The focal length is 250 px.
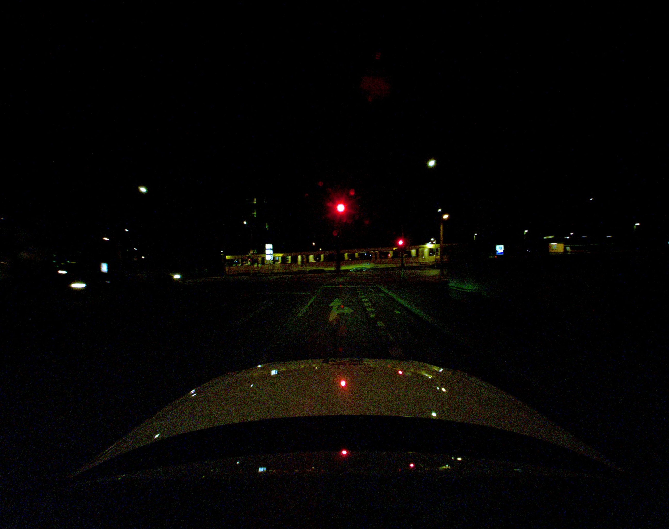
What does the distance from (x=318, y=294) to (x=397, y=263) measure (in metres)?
27.6

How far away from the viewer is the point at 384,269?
34.8 m

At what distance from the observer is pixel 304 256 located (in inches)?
1533

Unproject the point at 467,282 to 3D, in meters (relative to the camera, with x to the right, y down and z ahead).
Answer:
(4.05, 0.60, 7.93)

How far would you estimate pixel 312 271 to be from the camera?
132 feet

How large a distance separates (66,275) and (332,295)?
12233 millimetres

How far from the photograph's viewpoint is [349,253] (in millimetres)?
38047

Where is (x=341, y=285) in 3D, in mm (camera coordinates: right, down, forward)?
(175, 1452, 16261)

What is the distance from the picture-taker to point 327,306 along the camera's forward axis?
8.56 meters

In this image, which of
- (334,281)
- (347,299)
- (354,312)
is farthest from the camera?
(334,281)

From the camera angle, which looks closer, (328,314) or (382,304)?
(328,314)

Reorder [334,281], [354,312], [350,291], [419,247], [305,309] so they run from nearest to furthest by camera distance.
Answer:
[354,312] < [305,309] < [350,291] < [334,281] < [419,247]

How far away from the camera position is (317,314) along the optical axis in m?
7.12

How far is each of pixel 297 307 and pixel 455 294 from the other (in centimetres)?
545

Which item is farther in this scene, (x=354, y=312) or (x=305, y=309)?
(x=305, y=309)

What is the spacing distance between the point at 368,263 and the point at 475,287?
29.8 m

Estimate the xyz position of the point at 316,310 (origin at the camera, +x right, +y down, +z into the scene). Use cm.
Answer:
(-72, 147, 782)

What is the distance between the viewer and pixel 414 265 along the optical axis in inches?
1455

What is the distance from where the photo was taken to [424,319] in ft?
21.0

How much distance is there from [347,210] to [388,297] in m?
11.6

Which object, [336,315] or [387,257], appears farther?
[387,257]

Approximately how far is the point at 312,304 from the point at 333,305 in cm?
88

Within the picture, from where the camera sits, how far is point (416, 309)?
23.9ft
